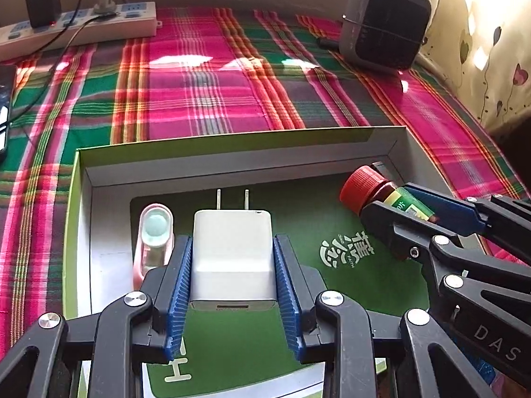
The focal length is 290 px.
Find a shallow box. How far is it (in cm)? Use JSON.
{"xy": [240, 150], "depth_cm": 17.9}
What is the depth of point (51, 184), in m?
0.169
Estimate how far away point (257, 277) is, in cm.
9.9
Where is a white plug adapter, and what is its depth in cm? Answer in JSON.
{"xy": [232, 253], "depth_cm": 10.4}
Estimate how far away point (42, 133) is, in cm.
19.7
